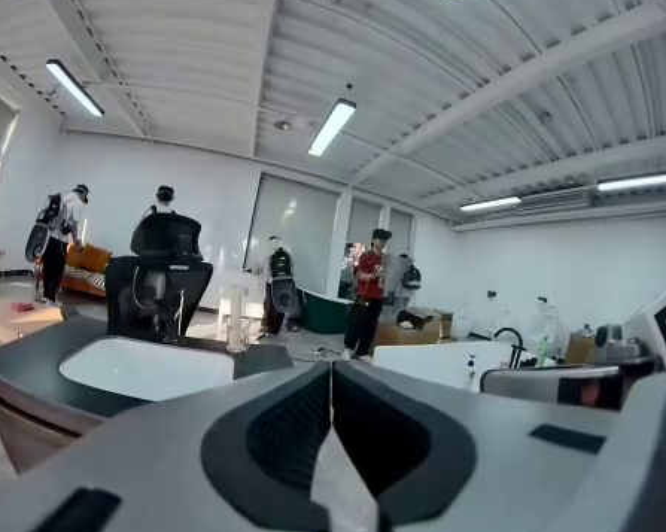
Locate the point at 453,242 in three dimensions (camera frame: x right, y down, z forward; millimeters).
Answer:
(2923, -559, 5050)

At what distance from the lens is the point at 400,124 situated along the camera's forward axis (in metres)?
2.37

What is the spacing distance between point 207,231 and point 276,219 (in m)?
1.20

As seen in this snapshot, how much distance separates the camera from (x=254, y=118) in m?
2.35

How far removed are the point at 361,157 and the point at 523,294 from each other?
4017 millimetres

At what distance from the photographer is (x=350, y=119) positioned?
8.016 feet

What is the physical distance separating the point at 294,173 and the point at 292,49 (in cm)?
247.4

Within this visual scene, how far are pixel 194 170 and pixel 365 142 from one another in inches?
111.20

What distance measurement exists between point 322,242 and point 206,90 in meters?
3.06

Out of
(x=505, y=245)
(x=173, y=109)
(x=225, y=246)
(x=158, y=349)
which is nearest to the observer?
(x=158, y=349)

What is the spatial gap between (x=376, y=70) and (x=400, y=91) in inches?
13.83

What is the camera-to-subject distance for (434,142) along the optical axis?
2.58 meters

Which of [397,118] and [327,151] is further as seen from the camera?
[327,151]

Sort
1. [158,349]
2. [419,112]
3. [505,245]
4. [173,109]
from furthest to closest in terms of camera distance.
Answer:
[505,245]
[173,109]
[419,112]
[158,349]

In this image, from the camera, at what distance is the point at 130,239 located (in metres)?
2.88

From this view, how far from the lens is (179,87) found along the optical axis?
191.5cm

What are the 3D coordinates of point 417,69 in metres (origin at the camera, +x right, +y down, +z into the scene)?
(0.755, -1.729, 1.511)

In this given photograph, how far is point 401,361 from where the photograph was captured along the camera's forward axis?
1372mm

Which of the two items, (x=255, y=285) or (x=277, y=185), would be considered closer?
(x=255, y=285)

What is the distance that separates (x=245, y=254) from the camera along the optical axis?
369.0 cm

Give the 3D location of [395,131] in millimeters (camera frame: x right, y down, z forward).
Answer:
(798, -1700, 2529)

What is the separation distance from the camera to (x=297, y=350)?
2672mm

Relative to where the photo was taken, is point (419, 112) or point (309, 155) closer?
point (419, 112)
